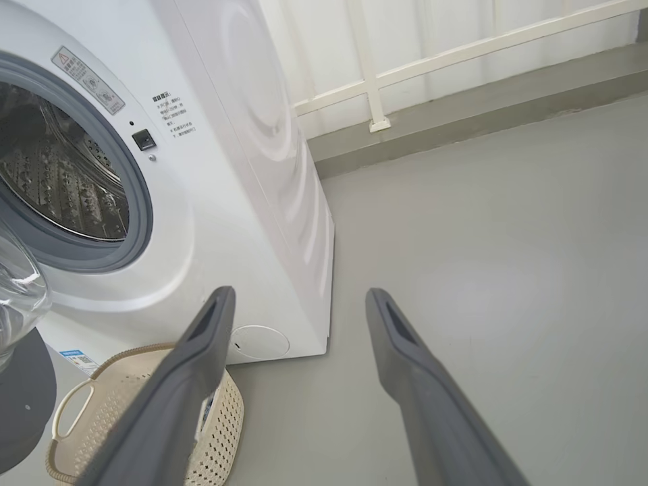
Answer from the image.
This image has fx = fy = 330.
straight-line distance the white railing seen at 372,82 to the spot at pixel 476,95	360 millimeters
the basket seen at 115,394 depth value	574 millimeters
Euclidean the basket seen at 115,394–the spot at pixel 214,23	631 millimeters
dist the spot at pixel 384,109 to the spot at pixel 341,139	208 millimeters
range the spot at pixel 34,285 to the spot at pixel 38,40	260 millimeters
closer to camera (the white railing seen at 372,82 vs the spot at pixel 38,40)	The spot at pixel 38,40
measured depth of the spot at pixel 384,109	1262 millimeters
